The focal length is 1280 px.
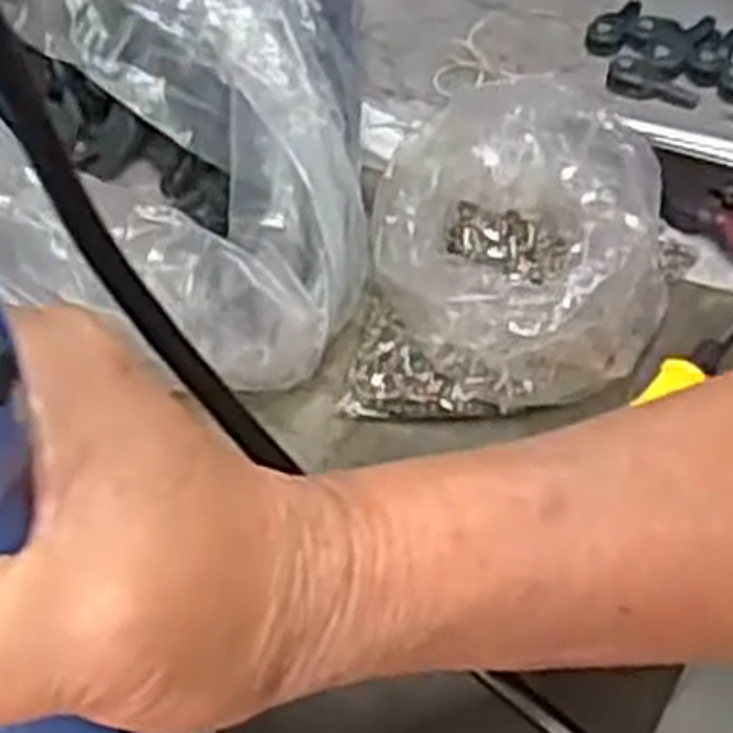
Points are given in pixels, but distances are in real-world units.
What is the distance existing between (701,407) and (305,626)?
0.102m

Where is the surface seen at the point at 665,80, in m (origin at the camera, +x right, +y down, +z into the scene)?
(0.113, -0.108, 0.491)

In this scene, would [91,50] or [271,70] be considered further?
[91,50]

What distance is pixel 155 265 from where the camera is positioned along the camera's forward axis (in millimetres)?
382

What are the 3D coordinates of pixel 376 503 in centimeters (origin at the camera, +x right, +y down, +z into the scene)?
(0.2, 2.6, 24.4)

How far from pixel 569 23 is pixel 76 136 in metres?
0.203

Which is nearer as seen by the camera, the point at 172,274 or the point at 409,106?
the point at 172,274

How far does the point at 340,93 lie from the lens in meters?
0.451

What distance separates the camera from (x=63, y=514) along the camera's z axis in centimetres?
19.6

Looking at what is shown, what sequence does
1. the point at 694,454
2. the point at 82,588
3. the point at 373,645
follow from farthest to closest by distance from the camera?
the point at 694,454
the point at 373,645
the point at 82,588

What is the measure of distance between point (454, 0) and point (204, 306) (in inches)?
8.68

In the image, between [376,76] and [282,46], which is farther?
[376,76]

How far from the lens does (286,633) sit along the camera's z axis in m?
0.223

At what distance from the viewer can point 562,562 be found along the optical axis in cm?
24.9

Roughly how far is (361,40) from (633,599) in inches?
12.73

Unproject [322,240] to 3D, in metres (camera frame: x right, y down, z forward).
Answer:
(-0.014, -0.040, 0.406)

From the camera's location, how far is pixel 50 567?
191 mm

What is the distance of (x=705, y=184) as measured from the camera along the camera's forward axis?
0.450 meters

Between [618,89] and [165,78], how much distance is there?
0.172 metres

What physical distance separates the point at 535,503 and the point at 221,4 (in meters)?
0.227

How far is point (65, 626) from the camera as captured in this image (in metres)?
0.190

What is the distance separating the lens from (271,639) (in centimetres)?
21.9

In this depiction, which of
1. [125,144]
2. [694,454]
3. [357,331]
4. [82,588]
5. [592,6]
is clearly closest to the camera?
[82,588]
